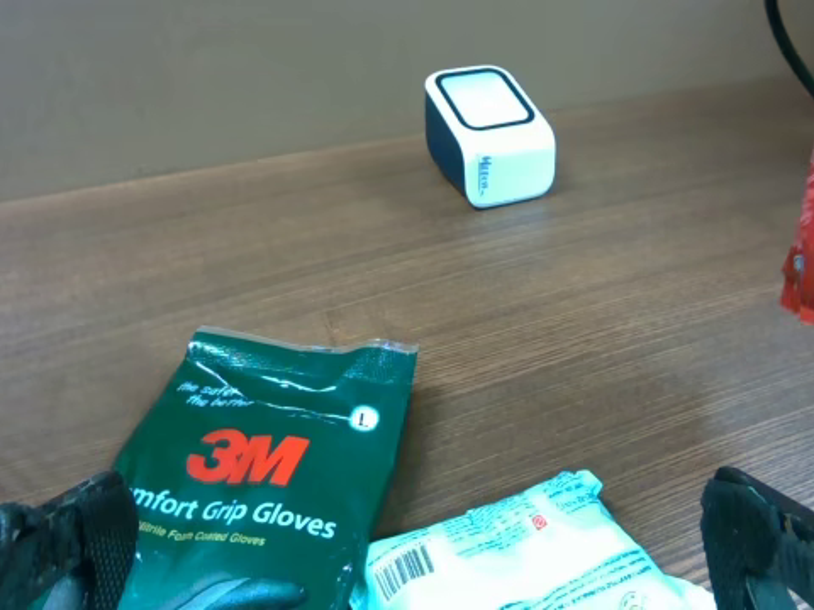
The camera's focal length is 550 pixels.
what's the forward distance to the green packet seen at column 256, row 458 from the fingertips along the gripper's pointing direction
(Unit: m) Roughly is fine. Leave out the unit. 0.13
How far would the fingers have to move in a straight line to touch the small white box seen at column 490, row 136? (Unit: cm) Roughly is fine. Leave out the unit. 41
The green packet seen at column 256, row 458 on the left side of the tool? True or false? true
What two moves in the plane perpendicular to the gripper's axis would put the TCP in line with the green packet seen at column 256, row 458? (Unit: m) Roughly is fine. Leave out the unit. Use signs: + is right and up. [-0.08, -0.11]
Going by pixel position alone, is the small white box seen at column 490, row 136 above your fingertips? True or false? true
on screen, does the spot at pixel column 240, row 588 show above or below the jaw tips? below
